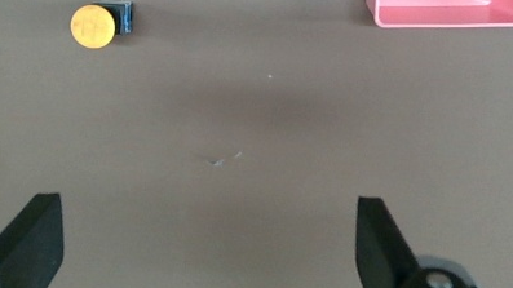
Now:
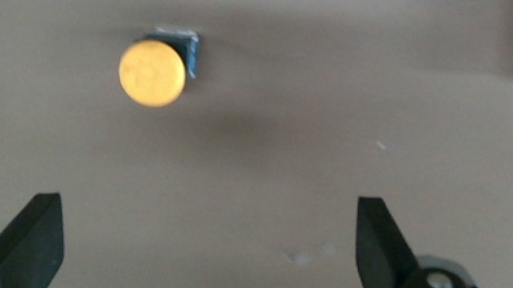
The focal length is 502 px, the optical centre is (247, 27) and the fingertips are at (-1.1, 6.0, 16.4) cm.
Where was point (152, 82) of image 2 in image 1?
[93, 32]
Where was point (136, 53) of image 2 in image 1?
[81, 13]
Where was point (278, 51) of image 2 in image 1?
[189, 10]
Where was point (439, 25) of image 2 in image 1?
out of view
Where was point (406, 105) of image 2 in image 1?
[284, 45]
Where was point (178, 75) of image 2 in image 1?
[110, 26]
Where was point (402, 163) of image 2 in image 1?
[286, 88]
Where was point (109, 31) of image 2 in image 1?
[67, 3]
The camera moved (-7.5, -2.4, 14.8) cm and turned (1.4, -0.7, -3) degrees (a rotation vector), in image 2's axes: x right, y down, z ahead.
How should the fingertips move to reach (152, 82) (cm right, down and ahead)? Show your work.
In image 1: (93, 32)
Lens distortion: small
Corrected for the turn = (93, 32) rotated by (-1.4, 0.7, 3) degrees = (99, 36)
Disparity in x = 99 - 152 = -53 px
Pixels from centre = 99 - 247 = -148 px
Depth = (focal length · move right - pixels from centre · move ahead) / disparity = (502 · (-7.5) - (-148) · 14.8) / (-53) = (-3765 - (-2190.4)) / (-53) = -1574.6 / (-53) = 29.7 cm
Right of the camera = (x - centre x) · depth / focal length = (152 - 247) · 29.7 / 502 = -5.6 cm
Down from the camera = (y - centre y) · depth / focal length = (82 - 27) · 29.7 / 502 = 3.3 cm
Offset = (right, down, depth) - fingertips = (-5.6, 3.3, 29.7) - (-1.1, 6.0, 16.4) = (-4.5, -2.7, 13.3) cm
Between the fingers? no
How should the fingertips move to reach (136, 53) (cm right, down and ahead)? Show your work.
In image 1: (81, 13)
Lens distortion: small
Corrected for the turn = (81, 13) rotated by (-1.4, 0.7, 3) degrees = (89, 17)
Disparity in x = 89 - 136 = -47 px
Pixels from centre = 89 - 247 = -158 px
Depth = (focal length · move right - pixels from centre · move ahead) / disparity = (502 · (-7.5) - (-158) · 14.8) / (-47) = (-3765 - (-2338.4)) / (-47) = -1426.6 / (-47) = 30.4 cm
Right of the camera = (x - centre x) · depth / focal length = (136 - 247) · 30.4 / 502 = -6.7 cm
Down from the camera = (y - centre y) · depth / focal length = (53 - 27) · 30.4 / 502 = 1.6 cm
Offset = (right, down, depth) - fingertips = (-6.7, 1.6, 30.4) - (-1.1, 6.0, 16.4) = (-5.6, -4.4, 14.0) cm
Between the fingers? no
